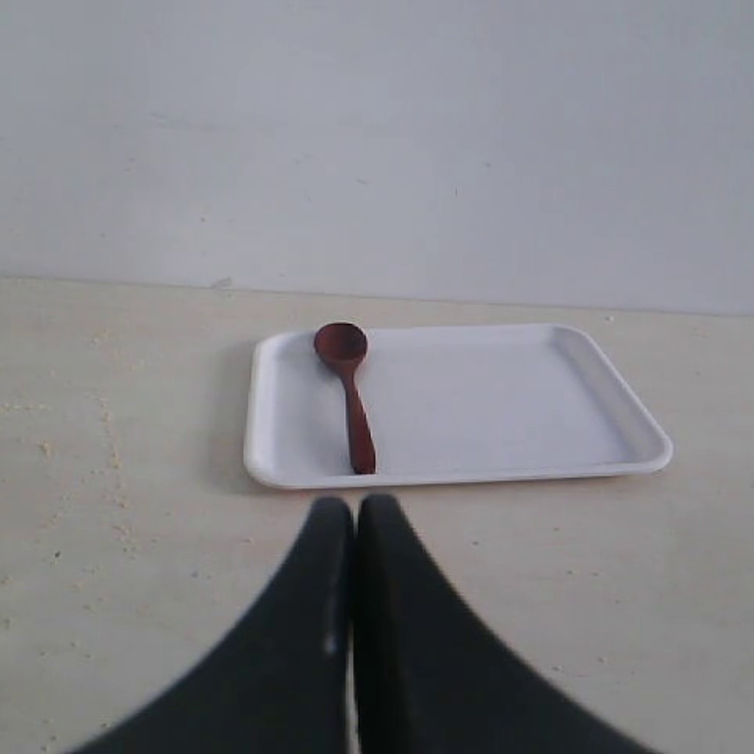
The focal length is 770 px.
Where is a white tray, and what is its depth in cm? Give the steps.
Pixel: (511, 401)
Edge pixels: (248, 412), (636, 399)
Size in pixels = √((636 − 248)² + (412 − 399)²) = 388 px
Physical size ≈ 26.3 cm
Distance = focal length × physical size ÷ size in pixels = 770 × 26.3 ÷ 388 = 52.2 cm
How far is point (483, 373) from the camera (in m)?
0.579
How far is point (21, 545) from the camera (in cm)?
41.8
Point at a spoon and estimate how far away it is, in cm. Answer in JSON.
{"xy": [340, 341], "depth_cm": 59.5}
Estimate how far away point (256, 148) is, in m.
0.651
